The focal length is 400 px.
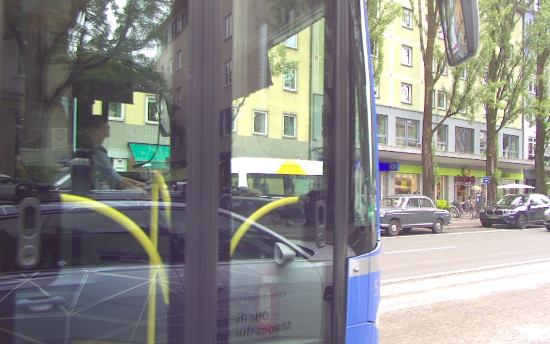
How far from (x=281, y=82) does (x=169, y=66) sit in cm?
175

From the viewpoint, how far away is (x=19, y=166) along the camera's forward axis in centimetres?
122

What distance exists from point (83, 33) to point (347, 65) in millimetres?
1222

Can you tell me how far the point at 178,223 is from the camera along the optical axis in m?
2.36

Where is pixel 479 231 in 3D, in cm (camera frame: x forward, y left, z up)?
(1658, -822, -229)

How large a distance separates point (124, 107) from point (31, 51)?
315mm

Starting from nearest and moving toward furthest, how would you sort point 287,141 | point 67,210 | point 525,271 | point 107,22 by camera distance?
point 107,22, point 287,141, point 67,210, point 525,271

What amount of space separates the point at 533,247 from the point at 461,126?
2782 centimetres

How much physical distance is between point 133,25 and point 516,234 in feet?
54.4

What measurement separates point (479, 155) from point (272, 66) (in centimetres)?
3689

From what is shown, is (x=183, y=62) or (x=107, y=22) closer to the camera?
(x=107, y=22)

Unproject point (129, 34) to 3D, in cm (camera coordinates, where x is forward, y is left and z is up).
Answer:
(137, 50, 45)

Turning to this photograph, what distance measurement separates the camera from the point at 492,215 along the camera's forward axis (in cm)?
2027

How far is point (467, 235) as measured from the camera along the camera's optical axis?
46.9 ft

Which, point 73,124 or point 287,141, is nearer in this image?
point 73,124

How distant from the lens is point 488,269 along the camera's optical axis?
710cm

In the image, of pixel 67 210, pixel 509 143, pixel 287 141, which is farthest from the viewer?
pixel 509 143

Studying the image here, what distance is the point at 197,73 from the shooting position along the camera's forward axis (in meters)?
2.92

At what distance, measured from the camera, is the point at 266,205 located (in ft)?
5.47

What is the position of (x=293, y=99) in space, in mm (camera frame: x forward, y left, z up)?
(1803, -78, 308)

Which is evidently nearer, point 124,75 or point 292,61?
point 124,75

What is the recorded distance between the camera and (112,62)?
132 cm

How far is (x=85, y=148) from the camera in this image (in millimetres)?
1266
